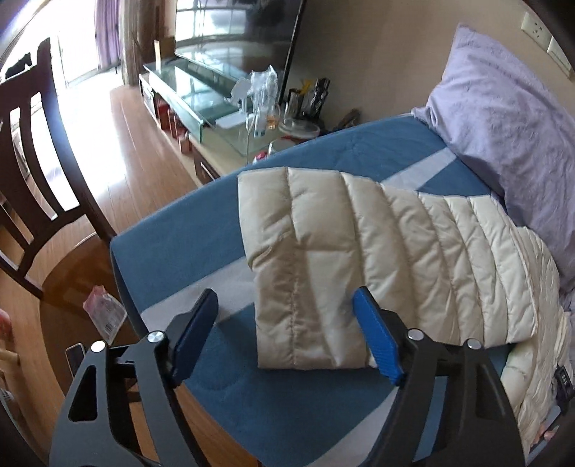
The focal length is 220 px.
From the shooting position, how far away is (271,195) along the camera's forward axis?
147mm

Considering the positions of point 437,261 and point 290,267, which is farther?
point 437,261

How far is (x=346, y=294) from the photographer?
0.398 feet

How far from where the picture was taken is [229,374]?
0.103m

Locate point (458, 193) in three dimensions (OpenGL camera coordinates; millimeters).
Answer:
(245, 58, -244)

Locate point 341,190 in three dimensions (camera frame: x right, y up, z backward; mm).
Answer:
(40, 32, -159)

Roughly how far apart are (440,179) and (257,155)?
523 mm

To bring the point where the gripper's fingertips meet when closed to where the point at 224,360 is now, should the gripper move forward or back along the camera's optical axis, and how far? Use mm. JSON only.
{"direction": "back", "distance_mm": 23}

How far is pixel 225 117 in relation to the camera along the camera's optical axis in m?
0.688

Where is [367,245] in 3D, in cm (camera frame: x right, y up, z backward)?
(5.2, -0.7, -13.9)

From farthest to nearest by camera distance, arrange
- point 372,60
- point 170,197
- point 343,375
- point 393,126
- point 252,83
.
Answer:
point 170,197
point 252,83
point 372,60
point 393,126
point 343,375

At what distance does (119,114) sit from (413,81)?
2282 millimetres

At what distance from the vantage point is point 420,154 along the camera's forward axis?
0.270 m

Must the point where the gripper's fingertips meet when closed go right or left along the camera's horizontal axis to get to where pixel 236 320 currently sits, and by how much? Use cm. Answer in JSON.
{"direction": "left", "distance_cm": 3.0}

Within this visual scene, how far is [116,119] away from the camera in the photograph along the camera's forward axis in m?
1.370

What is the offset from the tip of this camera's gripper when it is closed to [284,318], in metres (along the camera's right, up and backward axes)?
(-0.002, -0.010, 0.018)

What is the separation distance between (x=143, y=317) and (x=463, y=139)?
0.501 metres

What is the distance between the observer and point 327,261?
0.129 m

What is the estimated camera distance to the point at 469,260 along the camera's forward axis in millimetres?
162

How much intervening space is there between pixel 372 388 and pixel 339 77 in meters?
0.791

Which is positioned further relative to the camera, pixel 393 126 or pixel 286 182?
pixel 393 126

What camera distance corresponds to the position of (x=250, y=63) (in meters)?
0.649

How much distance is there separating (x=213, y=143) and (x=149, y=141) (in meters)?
0.915

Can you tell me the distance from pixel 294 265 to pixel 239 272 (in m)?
0.037

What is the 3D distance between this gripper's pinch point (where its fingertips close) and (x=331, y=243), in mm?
40

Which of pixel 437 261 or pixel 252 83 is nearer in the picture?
pixel 437 261

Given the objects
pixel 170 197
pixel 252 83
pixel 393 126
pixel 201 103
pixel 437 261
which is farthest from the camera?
pixel 170 197
